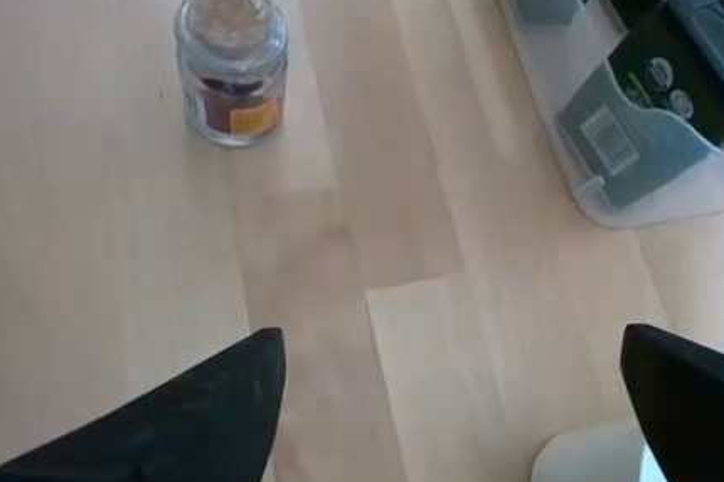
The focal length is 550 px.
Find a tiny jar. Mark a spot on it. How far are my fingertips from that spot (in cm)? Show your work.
Where the fingertips would meet: at (449, 359), depth ≈ 10.9 cm
Tiny jar: at (231, 21), depth ≈ 18.7 cm
Forward = object depth − fingertip depth = 18.7 − 10.9 = 7.8 cm
Right of the fingertips ≈ -6.7 cm
Down from the fingertips ≈ -10.3 cm
Total distance = √(forward² + right² + down²) = √(7.8² + (-6.7)² + (-10.3)²) = 14.6 cm
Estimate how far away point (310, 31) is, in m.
0.266
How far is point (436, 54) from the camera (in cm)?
28.0
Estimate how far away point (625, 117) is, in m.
0.228
